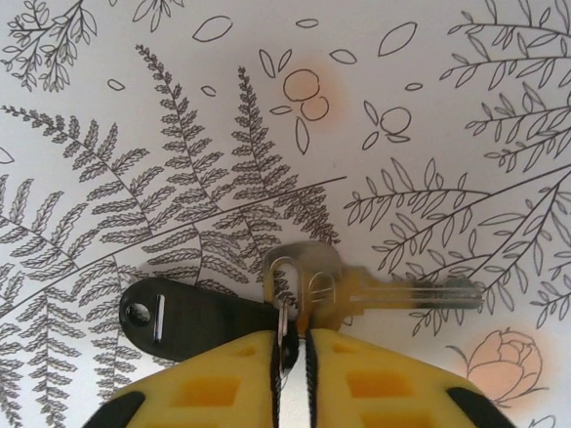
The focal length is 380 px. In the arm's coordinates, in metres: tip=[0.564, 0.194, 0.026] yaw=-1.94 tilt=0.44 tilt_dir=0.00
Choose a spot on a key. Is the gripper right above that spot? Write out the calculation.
Key: pixel (337, 290)
Spot straight below the gripper: (296, 340)
Offset right in the picture ≈ 0.011 m
Offset up in the picture ≈ 0.014 m
Picture right, in the arm's axes = (cos(yaw), sin(yaw)) = (cos(-1.94), sin(-1.94)) = (-0.361, -0.933)
Picture up, in the arm's axes = (-sin(yaw), cos(yaw)) = (0.933, -0.361)
Move = offset right * picture right + offset up * picture up = 0.011 * (-0.361, -0.933) + 0.014 * (0.933, -0.361) = (0.009, -0.015) m
Goal = tip + move = (0.564, 0.194) + (0.009, -0.015) = (0.573, 0.179) m
Length of the move = sqrt(0.009^2 + (-0.015)^2) = 0.017 m
Lined up (within 0.02 m)? 0.017 < 0.02, so yes
